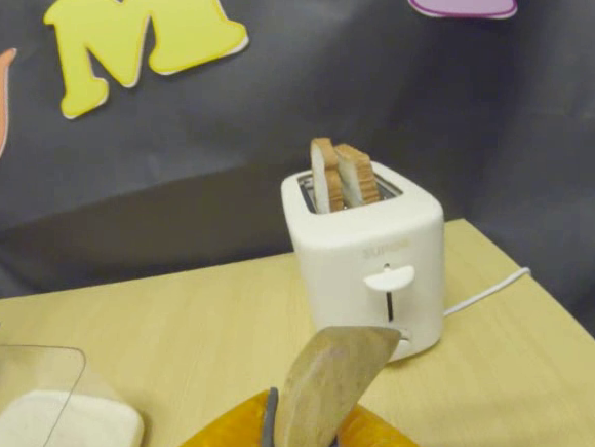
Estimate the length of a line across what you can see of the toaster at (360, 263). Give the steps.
True span ≈ 11.6 cm
Edges: (300, 271), (444, 253)
Span in pixels = √((444 − 300)² + (271 − 253)²) = 145 px
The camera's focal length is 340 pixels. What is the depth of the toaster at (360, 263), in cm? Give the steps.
Depth = focal length × true span / span in pixels = 340 × 11.6 / 145 = 27.2 cm
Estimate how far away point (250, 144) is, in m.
0.429
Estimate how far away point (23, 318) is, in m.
0.529
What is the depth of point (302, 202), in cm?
30.8
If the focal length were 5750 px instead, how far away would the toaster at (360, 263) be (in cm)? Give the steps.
Depth = focal length × true span / span in pixels = 5750 × 11.6 / 145 = 460.0 cm
